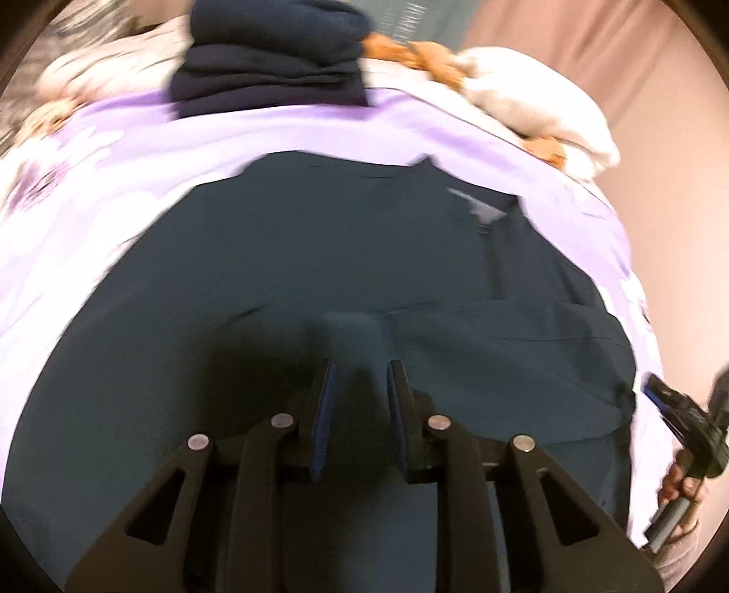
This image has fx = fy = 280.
<question>distance from pixel [208, 252] to the large dark teal garment @ [318, 255]?
A) 0.130m
B) 0.077m</question>
<answer>B) 0.077m</answer>
<question>Report the depth value at the large dark teal garment @ [318, 255].
A) 0.808m
B) 0.192m
C) 0.501m
D) 0.310m</question>
<answer>B) 0.192m</answer>
<question>Let me know the depth of pixel [403, 424].
A) 0.079m
B) 0.053m</question>
<answer>A) 0.079m</answer>
